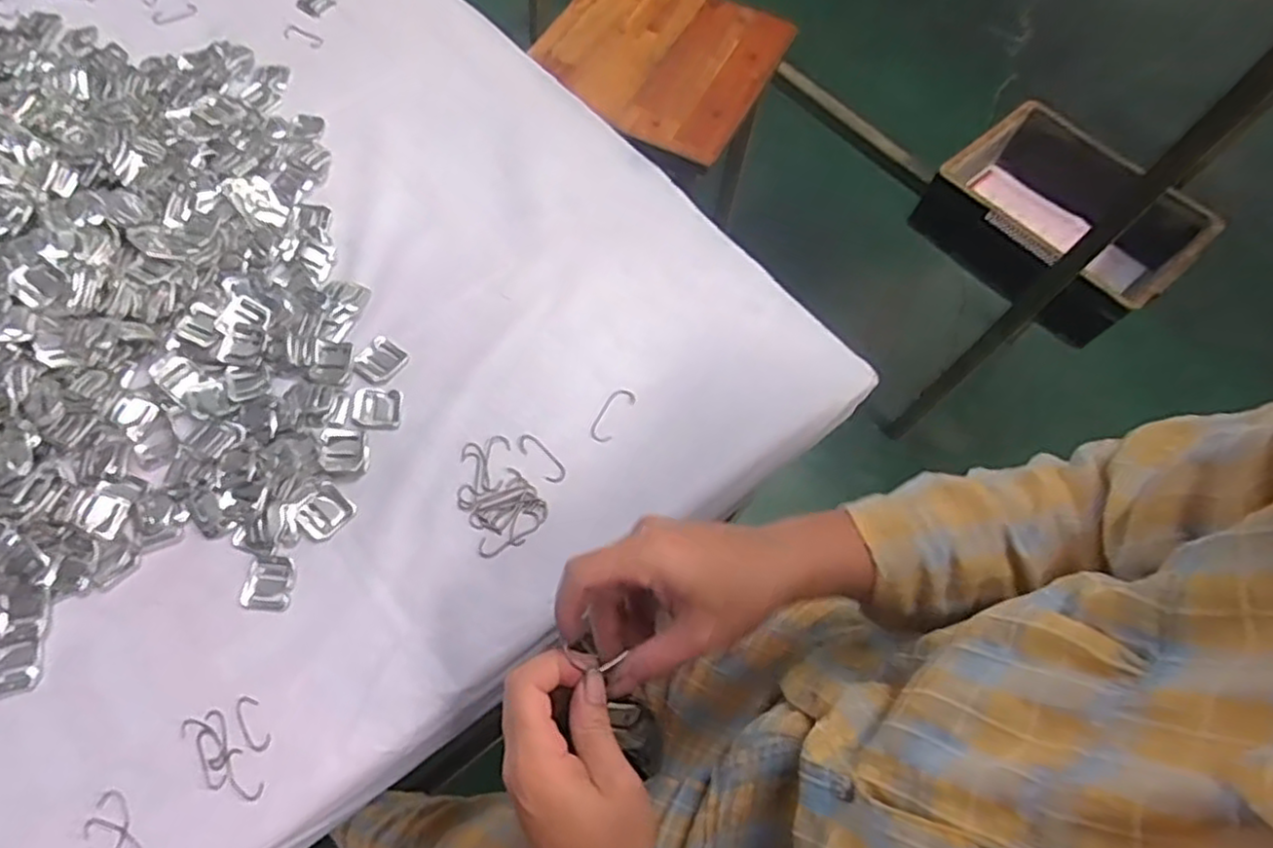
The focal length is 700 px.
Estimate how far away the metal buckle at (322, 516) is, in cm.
47.5
